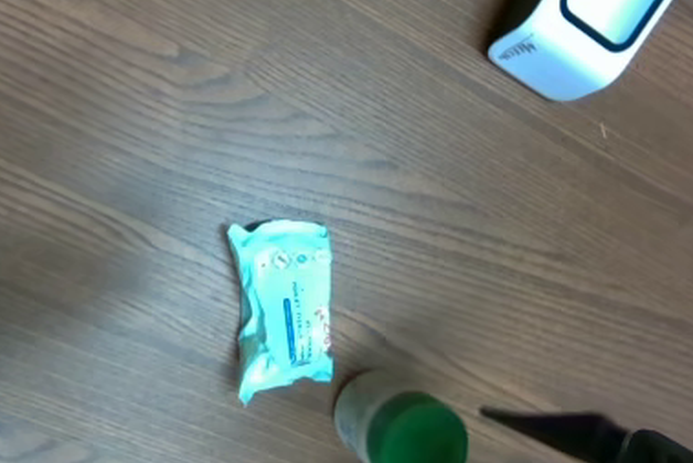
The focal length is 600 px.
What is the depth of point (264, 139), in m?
0.435
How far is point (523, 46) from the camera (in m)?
0.447
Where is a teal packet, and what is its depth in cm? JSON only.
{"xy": [282, 253], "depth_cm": 42.2}
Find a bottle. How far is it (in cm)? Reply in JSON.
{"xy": [405, 434], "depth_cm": 38.5}
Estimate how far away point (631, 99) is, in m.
0.525
